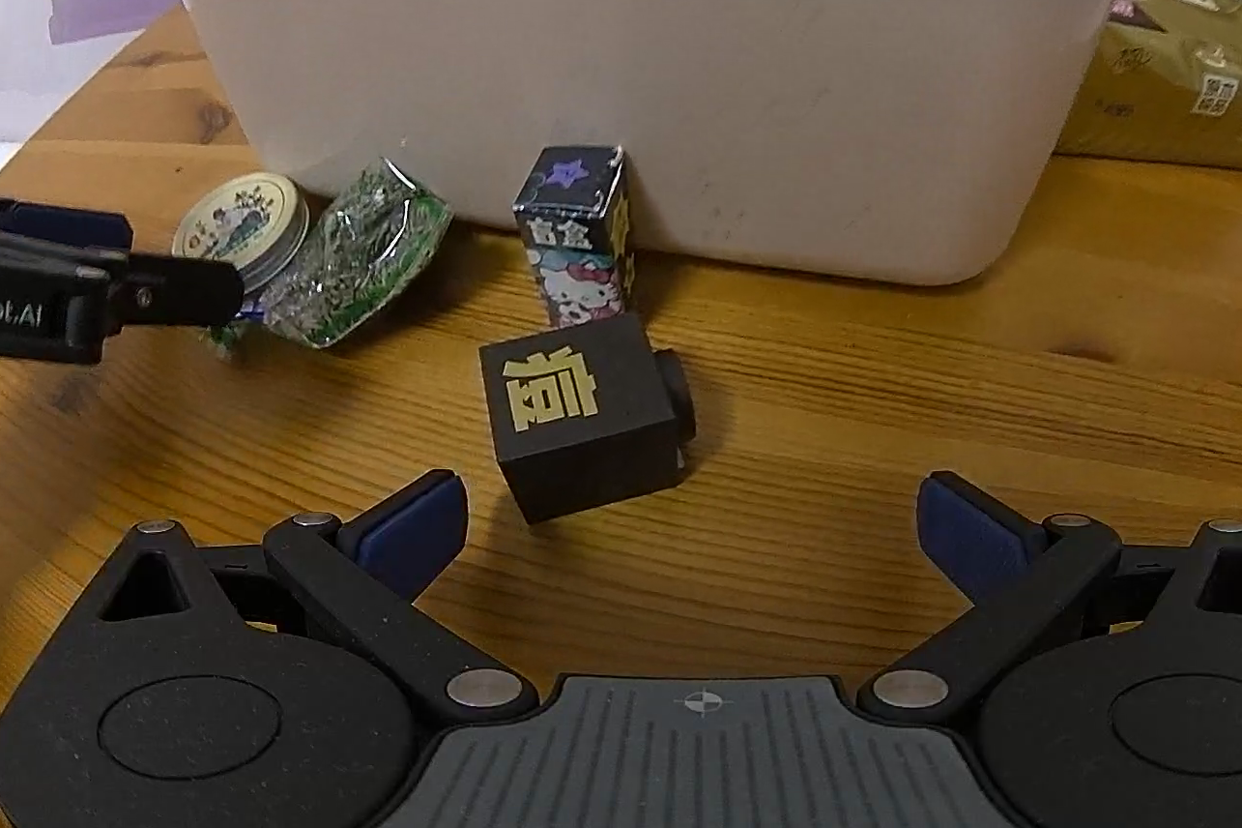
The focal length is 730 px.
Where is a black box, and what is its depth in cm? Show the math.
Position in the image: (588, 409)
Endpoints: (493, 438), (689, 393)
Size in the image = √((689 − 493)² + (438 − 393)²) = 201 px
Real size ≈ 4.5 cm
Depth = focal length × real size ÷ size in the image = 730 × 4.5 ÷ 201 = 16.3 cm
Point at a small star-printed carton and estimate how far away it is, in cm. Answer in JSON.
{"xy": [571, 209], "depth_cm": 16.6}
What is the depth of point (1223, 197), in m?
0.256
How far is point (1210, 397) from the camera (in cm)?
19.0
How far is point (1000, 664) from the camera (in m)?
0.060
